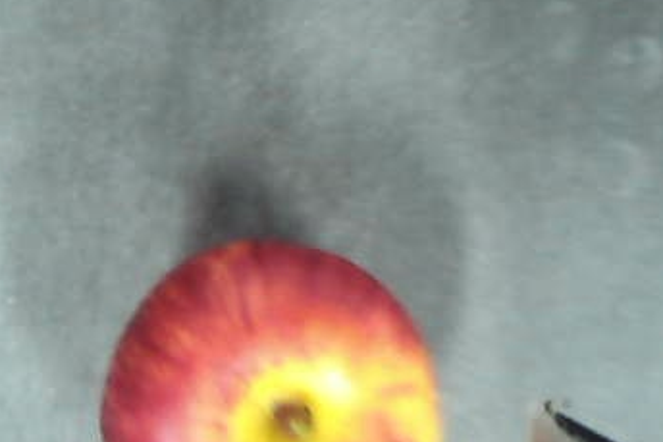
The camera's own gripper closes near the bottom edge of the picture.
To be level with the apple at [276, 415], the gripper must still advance 3.5 centimeters.
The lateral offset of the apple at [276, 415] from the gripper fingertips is 0.7 centimeters right.
